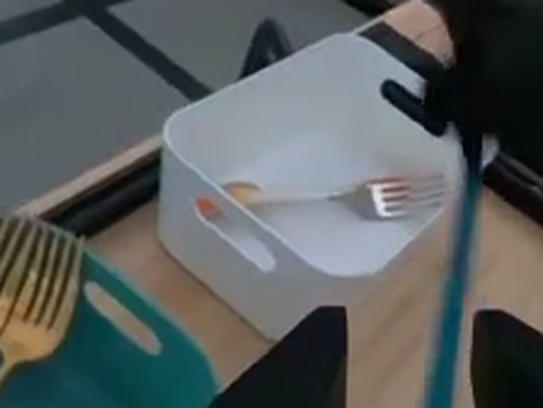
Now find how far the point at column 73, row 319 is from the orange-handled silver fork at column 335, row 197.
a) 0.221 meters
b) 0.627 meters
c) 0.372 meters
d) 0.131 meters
a)
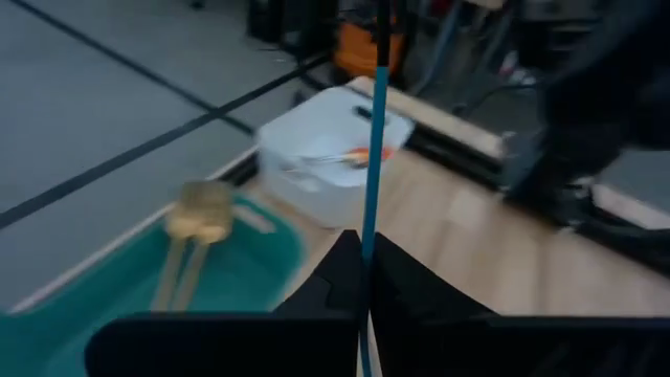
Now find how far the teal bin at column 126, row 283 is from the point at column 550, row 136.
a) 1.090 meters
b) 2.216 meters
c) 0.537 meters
c)
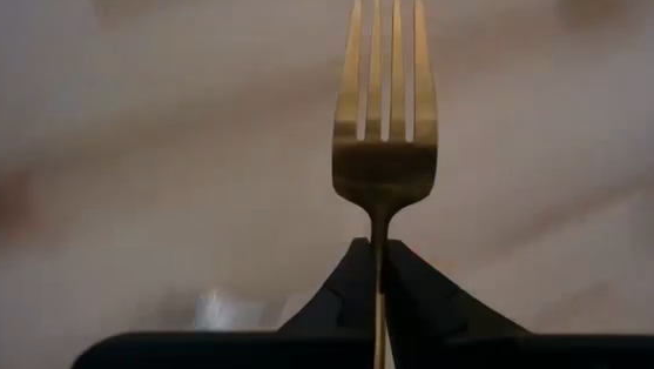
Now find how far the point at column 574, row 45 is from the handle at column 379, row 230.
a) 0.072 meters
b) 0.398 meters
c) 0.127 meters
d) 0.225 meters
d)
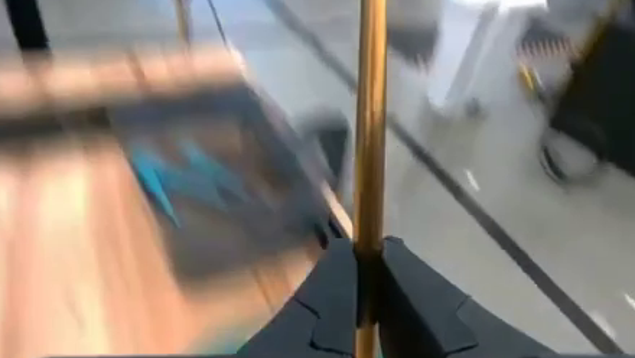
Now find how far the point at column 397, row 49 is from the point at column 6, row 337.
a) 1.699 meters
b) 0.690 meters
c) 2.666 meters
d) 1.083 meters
c)
